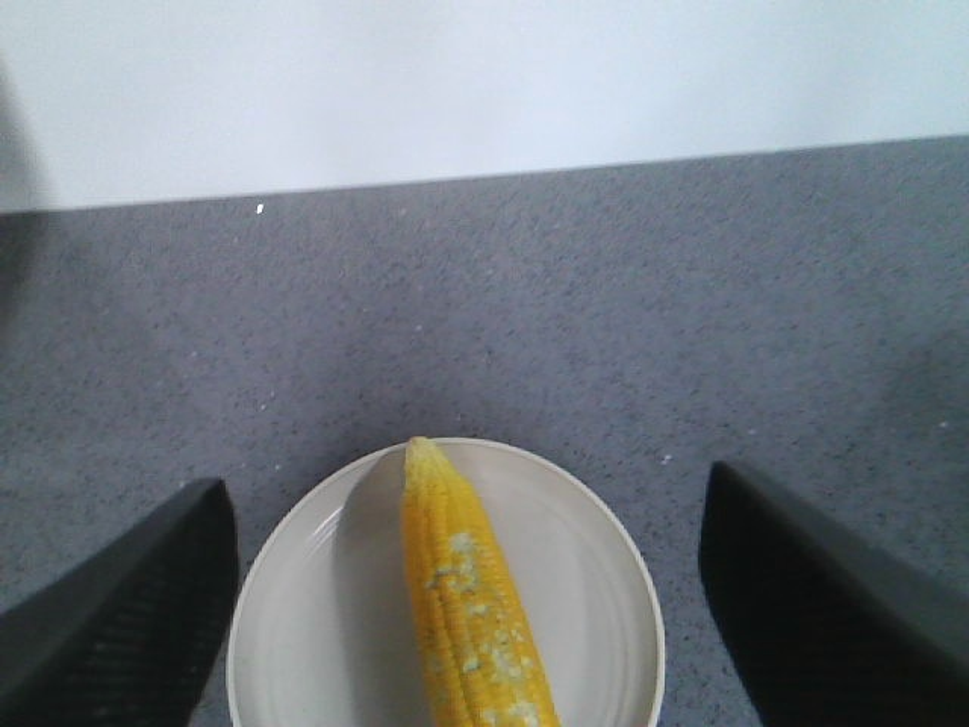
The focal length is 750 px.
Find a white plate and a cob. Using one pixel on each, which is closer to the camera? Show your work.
White plate: at (321, 639), depth ≈ 36.0 cm
Cob: at (486, 680), depth ≈ 30.5 cm
Depths: 30.5 < 36.0
Answer: cob
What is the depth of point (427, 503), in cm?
36.2
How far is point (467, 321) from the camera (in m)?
0.503
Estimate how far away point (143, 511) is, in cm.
41.6
